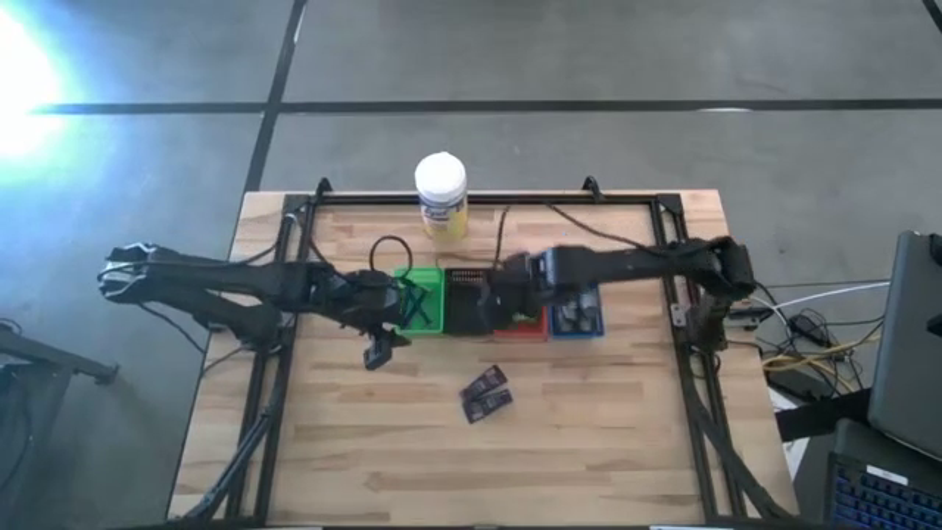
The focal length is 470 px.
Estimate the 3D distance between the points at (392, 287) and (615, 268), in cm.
37.0
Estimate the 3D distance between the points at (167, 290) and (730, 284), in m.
0.86
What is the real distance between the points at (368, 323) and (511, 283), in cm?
26.6
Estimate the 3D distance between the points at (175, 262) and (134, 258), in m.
0.09
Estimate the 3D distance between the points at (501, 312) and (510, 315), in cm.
2.4
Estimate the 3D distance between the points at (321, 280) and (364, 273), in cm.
6.9
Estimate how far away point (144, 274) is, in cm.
66.8
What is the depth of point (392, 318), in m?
0.90
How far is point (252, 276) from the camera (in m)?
0.71
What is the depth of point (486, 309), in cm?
82.5
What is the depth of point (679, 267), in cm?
64.8
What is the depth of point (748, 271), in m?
0.67
